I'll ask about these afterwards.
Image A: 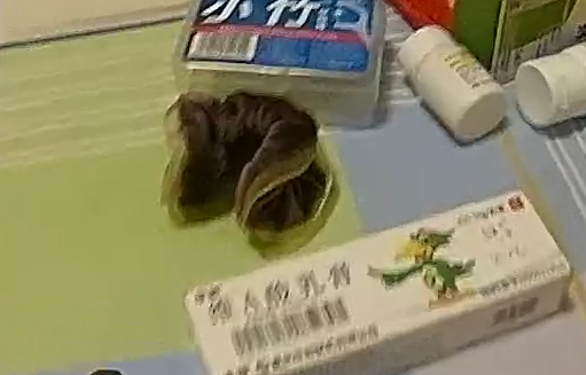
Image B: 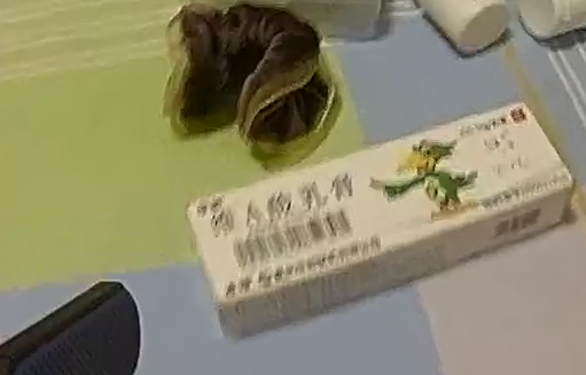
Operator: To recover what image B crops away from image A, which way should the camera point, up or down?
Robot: Up
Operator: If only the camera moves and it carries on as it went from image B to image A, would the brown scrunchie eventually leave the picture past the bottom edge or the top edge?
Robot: The bottom edge
